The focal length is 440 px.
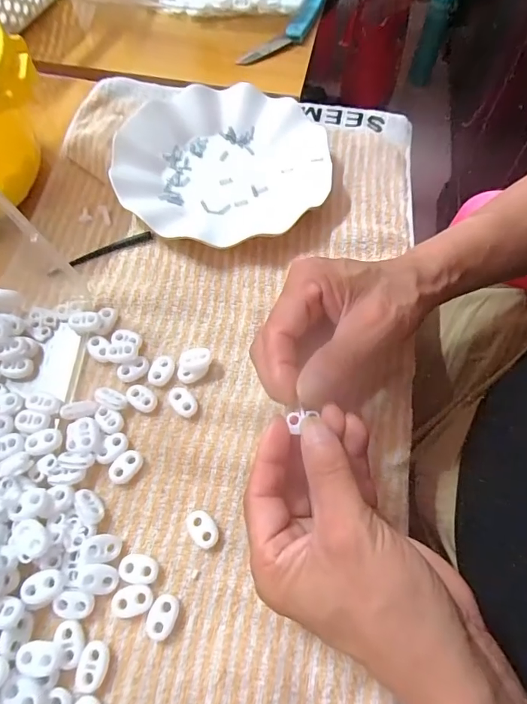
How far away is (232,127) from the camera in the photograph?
1.348ft

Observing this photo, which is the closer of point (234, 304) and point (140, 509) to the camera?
point (140, 509)

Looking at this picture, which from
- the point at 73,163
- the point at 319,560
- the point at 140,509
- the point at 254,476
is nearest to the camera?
the point at 319,560

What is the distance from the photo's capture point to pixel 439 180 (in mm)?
1222

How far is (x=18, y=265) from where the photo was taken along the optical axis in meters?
0.326

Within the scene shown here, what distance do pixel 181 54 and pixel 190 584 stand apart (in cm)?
52.8

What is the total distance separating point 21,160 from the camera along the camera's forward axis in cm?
33.9

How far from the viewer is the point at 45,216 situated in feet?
1.209

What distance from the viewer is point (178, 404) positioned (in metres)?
0.296

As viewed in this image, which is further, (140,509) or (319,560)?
(140,509)

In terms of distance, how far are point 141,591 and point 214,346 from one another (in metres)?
0.161

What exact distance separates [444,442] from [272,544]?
0.197 metres

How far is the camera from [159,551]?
260 mm

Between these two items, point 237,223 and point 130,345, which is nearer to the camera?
point 130,345

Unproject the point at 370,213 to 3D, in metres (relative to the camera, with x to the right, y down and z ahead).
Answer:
(0.091, -0.117, 0.371)

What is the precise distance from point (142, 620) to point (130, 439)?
0.340 ft

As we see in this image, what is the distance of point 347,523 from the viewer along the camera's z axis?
19.3 centimetres

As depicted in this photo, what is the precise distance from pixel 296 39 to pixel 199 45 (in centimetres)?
11.0

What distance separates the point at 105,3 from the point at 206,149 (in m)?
0.261

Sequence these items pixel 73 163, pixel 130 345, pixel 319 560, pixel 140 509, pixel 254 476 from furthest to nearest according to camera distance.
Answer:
1. pixel 73 163
2. pixel 130 345
3. pixel 140 509
4. pixel 254 476
5. pixel 319 560

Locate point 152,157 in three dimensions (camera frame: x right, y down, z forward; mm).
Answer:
(-99, -173, 389)

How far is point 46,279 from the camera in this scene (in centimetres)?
33.4

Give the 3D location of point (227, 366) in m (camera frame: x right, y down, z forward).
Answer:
(-0.026, 0.011, 0.315)
